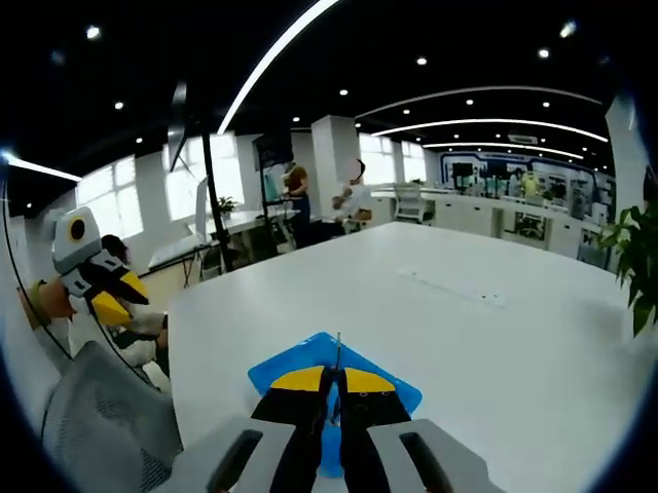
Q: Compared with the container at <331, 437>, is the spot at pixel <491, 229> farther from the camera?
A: Yes.
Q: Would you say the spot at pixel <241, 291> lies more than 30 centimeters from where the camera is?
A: Yes.
